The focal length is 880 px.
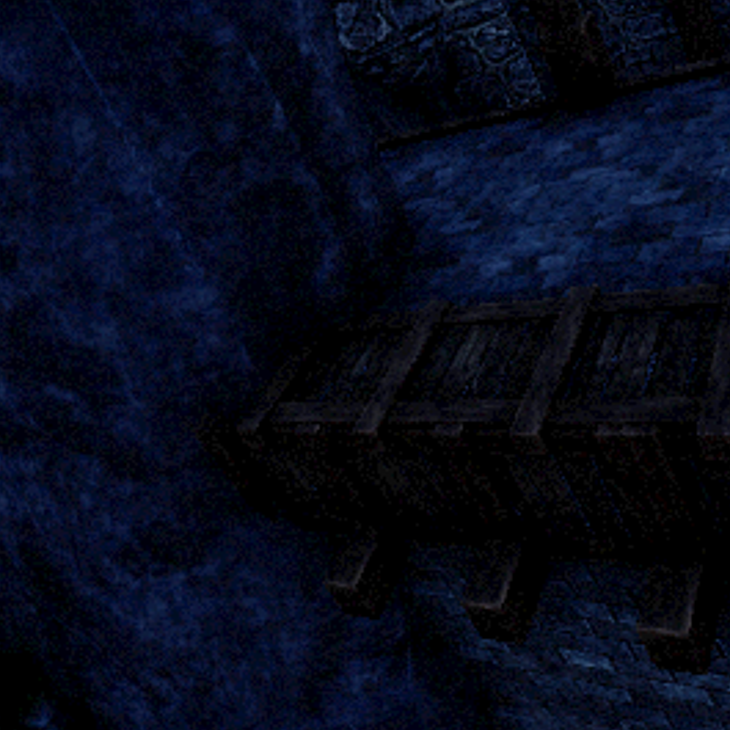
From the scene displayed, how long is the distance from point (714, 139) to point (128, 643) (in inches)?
222

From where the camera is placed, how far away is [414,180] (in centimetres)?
755

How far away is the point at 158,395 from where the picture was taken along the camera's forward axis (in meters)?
6.32

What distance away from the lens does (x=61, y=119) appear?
5802 millimetres

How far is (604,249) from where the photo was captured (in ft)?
17.8

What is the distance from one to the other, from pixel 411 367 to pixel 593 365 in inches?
44.4

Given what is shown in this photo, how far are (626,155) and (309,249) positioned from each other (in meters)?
2.38

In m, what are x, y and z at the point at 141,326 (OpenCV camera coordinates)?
(-1.54, -0.32, 6.18)

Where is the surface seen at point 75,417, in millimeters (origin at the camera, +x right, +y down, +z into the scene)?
(-2083, 319, 6548)

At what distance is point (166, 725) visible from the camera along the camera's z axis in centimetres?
724

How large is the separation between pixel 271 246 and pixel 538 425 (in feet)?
8.05

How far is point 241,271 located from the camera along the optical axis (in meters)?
6.00

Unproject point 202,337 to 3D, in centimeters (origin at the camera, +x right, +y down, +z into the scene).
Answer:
(-111, -24, 610)

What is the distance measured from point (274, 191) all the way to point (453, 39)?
14.3ft

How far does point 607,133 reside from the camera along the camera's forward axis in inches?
258

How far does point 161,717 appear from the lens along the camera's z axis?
7.22 m

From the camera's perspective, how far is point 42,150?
5.91 meters

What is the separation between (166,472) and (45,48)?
305 cm

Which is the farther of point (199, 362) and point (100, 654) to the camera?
point (100, 654)
